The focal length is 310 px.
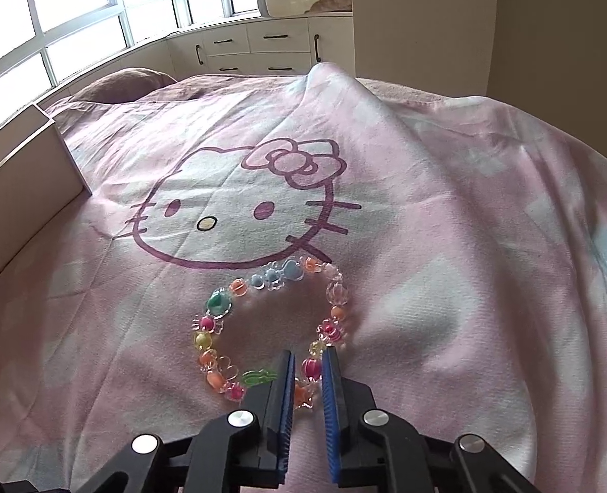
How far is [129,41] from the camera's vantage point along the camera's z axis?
1783mm

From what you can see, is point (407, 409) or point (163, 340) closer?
point (407, 409)

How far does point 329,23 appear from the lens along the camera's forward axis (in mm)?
1020

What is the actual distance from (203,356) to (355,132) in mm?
183

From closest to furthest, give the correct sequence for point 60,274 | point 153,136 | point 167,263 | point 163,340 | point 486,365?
point 486,365, point 163,340, point 167,263, point 60,274, point 153,136

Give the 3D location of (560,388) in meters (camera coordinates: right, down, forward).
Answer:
(0.113, 0.058, 0.090)

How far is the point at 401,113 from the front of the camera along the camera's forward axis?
26.1 cm

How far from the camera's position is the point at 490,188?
0.179 meters

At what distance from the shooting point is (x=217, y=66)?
1.501 meters

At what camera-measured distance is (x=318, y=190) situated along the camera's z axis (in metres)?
0.189

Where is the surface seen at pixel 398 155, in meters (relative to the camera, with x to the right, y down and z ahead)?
(0.058, -0.057, 0.182)

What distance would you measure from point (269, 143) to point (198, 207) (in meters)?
0.080

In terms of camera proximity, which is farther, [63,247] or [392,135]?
[63,247]

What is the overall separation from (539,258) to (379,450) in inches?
5.55

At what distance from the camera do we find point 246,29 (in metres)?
1.234

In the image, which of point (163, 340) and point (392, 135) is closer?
point (163, 340)

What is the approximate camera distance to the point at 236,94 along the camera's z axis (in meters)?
0.364

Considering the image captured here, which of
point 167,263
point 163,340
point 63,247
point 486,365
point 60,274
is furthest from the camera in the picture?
point 63,247

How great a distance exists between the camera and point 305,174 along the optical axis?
0.661ft

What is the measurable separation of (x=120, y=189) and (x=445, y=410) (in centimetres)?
30.3

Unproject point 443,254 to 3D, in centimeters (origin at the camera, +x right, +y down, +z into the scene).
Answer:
(6.6, 0.3, 13.6)

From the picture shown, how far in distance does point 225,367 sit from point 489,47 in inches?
32.80

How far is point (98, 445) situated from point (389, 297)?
0.165 meters
